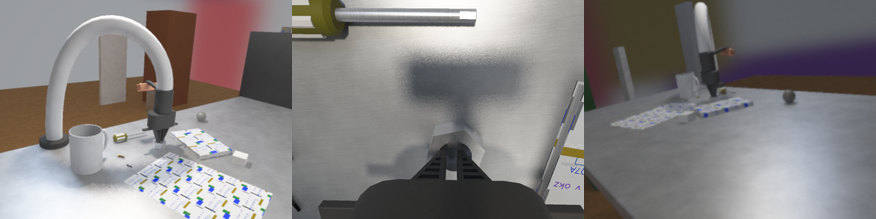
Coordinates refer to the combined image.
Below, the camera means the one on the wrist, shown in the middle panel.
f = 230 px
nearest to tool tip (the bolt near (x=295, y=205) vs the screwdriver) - The screwdriver.
